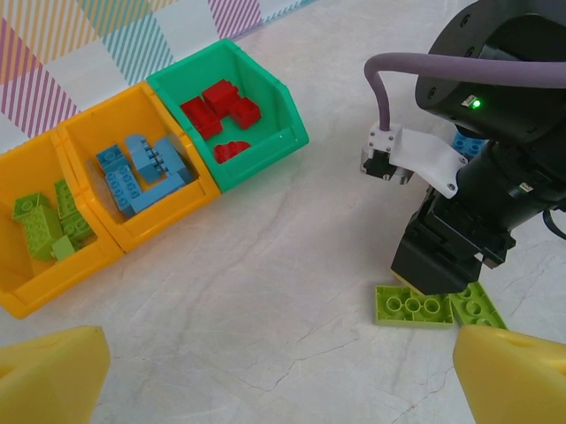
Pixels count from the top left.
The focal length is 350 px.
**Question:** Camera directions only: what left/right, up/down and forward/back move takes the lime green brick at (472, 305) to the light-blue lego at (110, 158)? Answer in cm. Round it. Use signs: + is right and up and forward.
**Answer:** -39, 15, 13

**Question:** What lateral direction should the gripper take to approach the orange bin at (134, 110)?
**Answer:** left

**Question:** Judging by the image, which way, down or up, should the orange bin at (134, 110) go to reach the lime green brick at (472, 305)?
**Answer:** down

